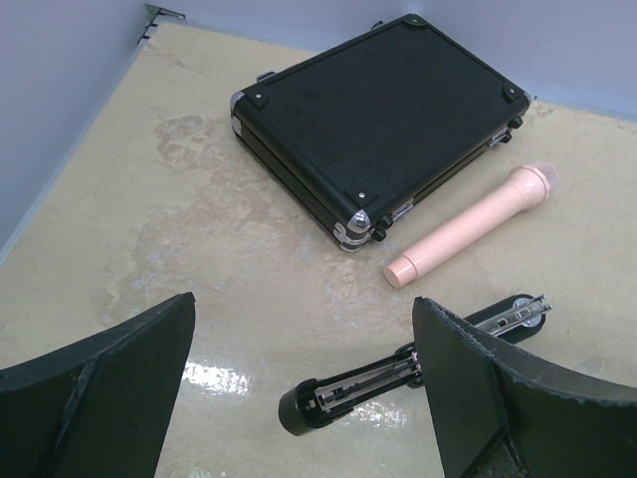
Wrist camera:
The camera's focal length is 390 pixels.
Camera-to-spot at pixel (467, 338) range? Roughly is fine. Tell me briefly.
100 mm.
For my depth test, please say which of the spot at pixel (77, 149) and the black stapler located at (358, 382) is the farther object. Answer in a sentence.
It would be the spot at pixel (77, 149).
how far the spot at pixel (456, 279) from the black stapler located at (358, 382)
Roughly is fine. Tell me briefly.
Straight line: 186 mm.
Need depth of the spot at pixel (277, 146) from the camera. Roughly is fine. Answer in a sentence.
It's roughly 383 mm from the lens.
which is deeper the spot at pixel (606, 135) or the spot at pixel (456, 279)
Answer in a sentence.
That's the spot at pixel (606, 135).
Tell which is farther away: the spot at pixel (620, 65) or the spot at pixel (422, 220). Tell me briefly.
Probably the spot at pixel (620, 65).
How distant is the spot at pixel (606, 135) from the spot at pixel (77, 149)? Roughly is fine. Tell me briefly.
673 mm
